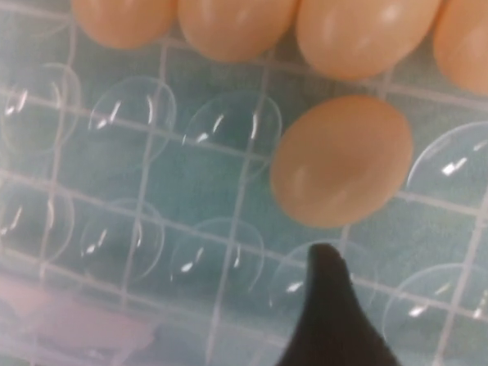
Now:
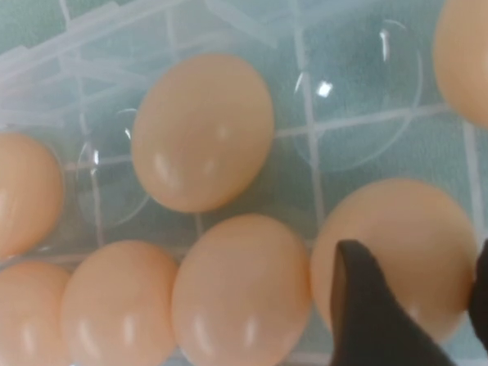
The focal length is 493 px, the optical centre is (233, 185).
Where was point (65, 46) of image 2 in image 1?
out of view
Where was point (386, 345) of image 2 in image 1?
on the gripper
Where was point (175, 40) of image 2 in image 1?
out of view
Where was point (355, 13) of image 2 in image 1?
out of view
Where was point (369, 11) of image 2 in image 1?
out of view
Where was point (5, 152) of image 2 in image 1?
out of view
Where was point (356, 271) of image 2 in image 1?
on the gripper
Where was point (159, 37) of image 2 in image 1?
out of view
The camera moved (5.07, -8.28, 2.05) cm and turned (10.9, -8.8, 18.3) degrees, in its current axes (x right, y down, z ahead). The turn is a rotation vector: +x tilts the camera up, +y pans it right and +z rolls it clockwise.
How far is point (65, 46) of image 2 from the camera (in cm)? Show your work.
Match in image 1: out of view, so can't triangulate
Estimated depth ≈ 21.7 cm
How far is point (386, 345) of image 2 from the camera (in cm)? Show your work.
Match in image 1: it moves with the camera, so can't triangulate
Estimated depth ≈ 7.1 cm
